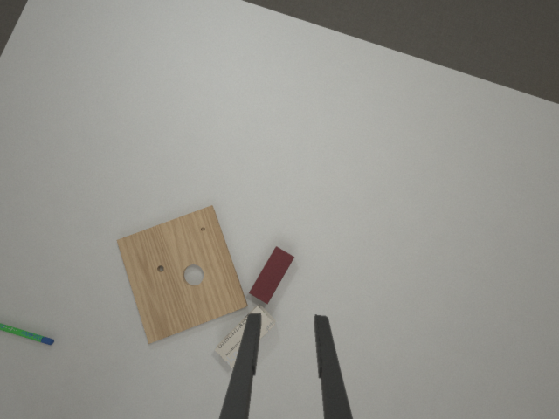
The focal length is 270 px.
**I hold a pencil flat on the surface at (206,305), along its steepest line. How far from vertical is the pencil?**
90°.

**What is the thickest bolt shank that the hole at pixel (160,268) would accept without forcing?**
10 millimetres.

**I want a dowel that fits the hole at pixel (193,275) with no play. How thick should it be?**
32 millimetres.

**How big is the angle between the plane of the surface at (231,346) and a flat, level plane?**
0°.

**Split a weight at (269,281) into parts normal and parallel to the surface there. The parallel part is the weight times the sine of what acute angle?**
0°.

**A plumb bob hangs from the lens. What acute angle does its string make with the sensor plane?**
84°.

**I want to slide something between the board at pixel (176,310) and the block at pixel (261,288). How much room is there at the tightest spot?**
10 millimetres.

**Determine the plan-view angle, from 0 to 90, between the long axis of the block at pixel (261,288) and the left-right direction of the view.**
60°.

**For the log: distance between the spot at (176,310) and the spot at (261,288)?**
130 millimetres.

